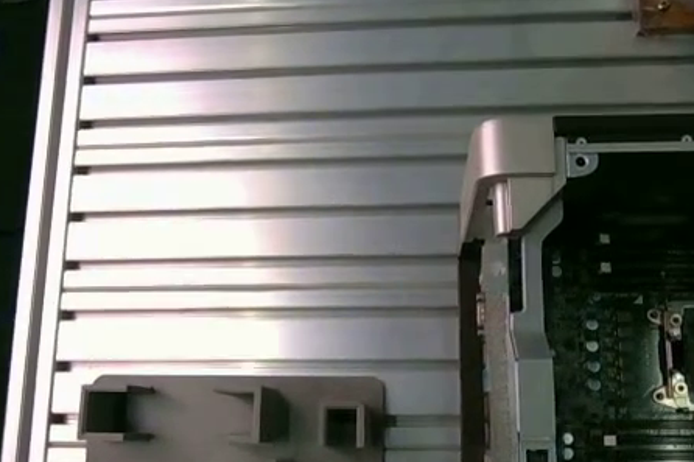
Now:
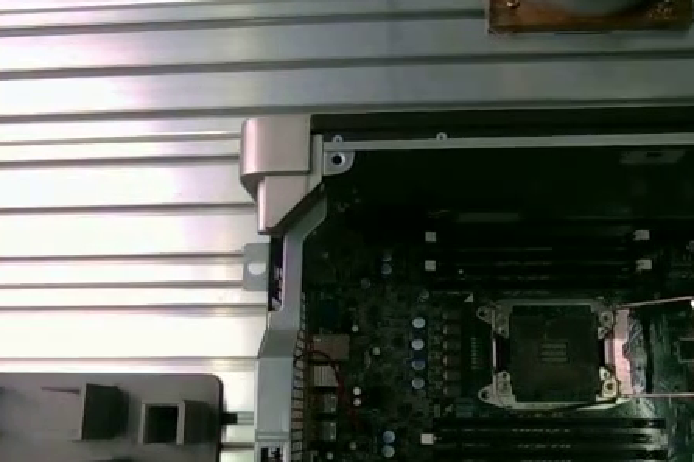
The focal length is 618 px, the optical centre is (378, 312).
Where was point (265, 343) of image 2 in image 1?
[516, 344]
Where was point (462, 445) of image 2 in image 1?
[641, 447]
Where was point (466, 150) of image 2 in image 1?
out of view
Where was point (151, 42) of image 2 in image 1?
[295, 44]
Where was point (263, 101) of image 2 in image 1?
[412, 103]
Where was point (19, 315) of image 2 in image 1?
[171, 317]
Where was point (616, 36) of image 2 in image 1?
out of view
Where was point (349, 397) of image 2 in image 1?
hidden
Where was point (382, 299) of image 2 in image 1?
[551, 301]
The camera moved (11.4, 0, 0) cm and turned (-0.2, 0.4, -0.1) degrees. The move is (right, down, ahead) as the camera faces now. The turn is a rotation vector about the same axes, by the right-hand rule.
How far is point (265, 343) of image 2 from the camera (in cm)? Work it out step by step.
Same point in image 1: (516, 344)
Lens distortion: small
Corrected for the turn = (516, 344) rotated by (0.2, -0.4, 0.1) degrees = (511, 342)
Parallax in x = 511 − 265 = 246 px
Pixels from centre = 511 − 378 = 133 px
Depth = (focal length × move right − pixels from centre × move ahead) ÷ parallax = (618 × 11.4 − 133 × 0) ÷ 246 = (7045.2 − 0) ÷ 246 = 7045.2 ÷ 246 = 28.6 cm
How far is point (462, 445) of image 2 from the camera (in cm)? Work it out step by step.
Same point in image 1: (641, 447)
Lens distortion: small
Corrected for the turn = (641, 447) rotated by (0.2, -0.4, 0.1) degrees = (635, 445)
Parallax in x = 635 − 462 = 173 px
Pixels from centre = 635 − 378 = 257 px
Depth = (focal length × move right − pixels from centre × move ahead) ÷ parallax = (618 × 11.4 − 257 × 0) ÷ 173 = (7045.2 − 0) ÷ 173 = 7045.2 ÷ 173 = 40.7 cm
